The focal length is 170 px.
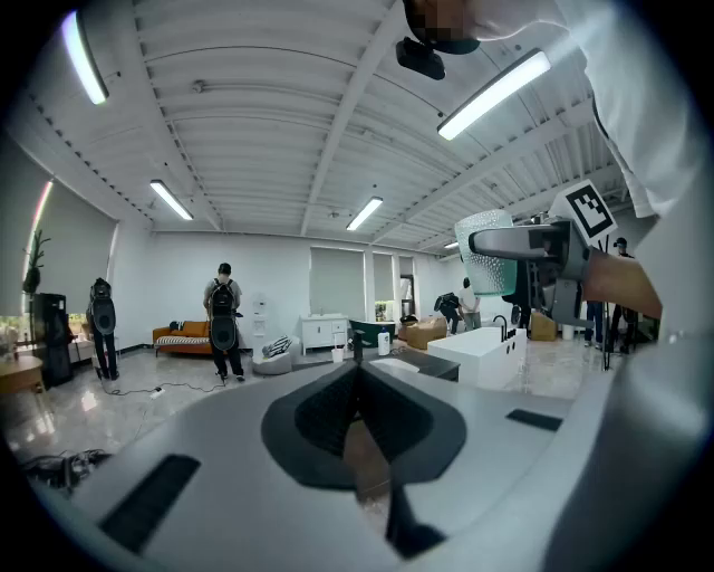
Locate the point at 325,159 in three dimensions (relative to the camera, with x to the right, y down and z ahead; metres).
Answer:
(-0.359, -1.422, 1.644)

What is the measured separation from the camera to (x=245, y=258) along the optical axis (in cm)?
334.9

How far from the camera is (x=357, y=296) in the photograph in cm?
445.3

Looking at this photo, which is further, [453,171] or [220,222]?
[220,222]

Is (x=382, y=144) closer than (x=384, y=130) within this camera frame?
No

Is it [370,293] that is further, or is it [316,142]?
[370,293]

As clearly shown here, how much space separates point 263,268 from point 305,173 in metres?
2.333

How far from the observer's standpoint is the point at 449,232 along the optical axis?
416.6 cm

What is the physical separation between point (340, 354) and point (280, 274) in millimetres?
3261

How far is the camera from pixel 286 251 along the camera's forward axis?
374.8 centimetres

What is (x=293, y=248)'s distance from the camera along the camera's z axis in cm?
384.0

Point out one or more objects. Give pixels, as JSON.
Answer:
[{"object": "glass", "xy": [492, 275]}]

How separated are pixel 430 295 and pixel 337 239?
3.505m

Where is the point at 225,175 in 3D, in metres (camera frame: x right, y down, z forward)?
(-1.829, -1.512, 1.758)

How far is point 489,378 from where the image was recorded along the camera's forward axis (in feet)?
4.300

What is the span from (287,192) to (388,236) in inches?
116.14

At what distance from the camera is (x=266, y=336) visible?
3.114m

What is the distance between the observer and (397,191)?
2547mm
